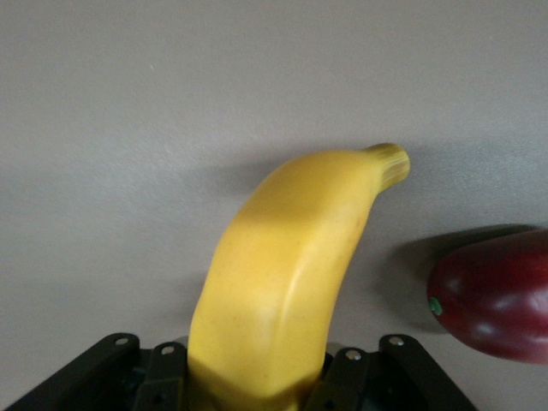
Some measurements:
[INFO] which farther the banana located at <291, 274> or the spot at pixel <398, 269>: the spot at pixel <398, 269>
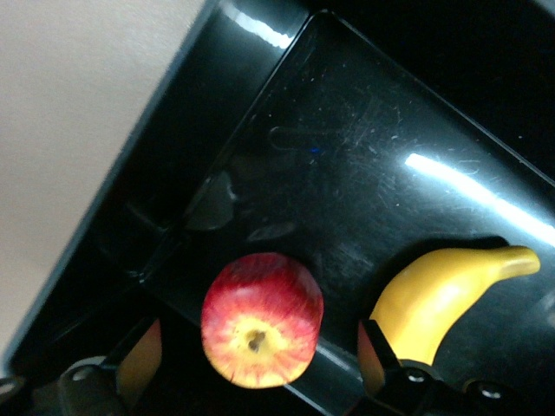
[INFO] which farther the spot at pixel <124, 396> or the spot at pixel <295, 216>: the spot at pixel <295, 216>
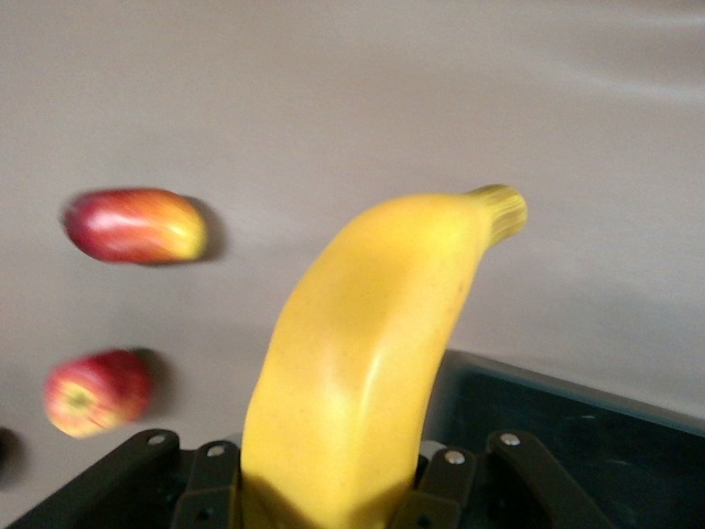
[INFO] which farther the box located at <573, 430> or the banana located at <375, 343>: the box
